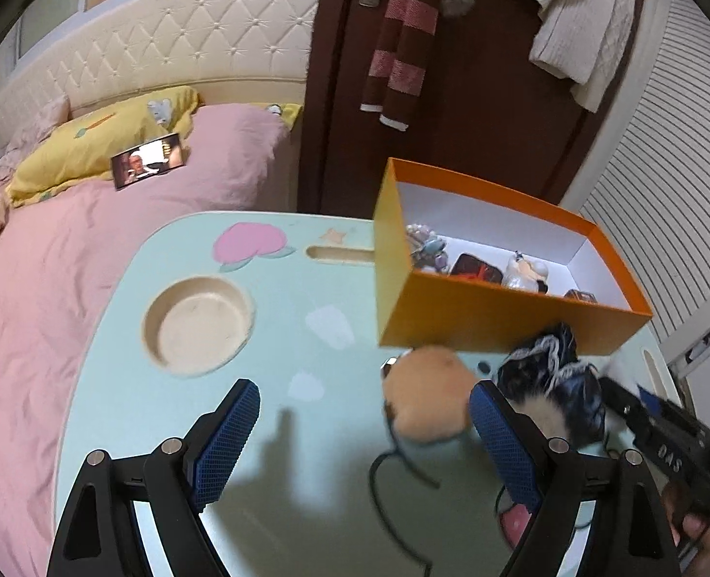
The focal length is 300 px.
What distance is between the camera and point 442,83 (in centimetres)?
57.6

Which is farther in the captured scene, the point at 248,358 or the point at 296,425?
the point at 248,358

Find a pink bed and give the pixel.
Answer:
(73, 270)

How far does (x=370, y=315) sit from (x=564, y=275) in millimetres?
237

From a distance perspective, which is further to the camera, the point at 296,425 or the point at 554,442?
the point at 296,425

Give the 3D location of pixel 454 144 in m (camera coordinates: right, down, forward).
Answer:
(0.261, -0.386, 0.701)

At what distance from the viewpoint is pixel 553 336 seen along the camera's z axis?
153 mm

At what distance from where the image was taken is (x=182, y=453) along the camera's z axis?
62 mm

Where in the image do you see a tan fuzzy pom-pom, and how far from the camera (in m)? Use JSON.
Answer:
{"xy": [428, 396], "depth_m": 0.130}

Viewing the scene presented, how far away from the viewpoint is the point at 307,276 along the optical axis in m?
0.208

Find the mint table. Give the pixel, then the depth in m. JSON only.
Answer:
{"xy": [277, 512], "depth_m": 0.106}

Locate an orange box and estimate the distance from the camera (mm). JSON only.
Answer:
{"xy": [485, 314], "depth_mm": 151}

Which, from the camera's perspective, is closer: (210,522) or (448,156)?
(210,522)

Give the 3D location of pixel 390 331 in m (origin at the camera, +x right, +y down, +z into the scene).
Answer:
(0.020, 0.024, 0.166)

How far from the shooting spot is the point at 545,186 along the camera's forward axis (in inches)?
29.13

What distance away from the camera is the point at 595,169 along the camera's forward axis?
1.975ft

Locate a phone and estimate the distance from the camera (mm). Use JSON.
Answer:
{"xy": [148, 160], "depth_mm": 430}

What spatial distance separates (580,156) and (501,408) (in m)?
0.919

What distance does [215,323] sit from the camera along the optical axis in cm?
17.8

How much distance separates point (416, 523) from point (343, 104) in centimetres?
79.4

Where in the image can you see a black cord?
[374, 484]

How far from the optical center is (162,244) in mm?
208

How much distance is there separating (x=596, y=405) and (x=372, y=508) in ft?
0.452
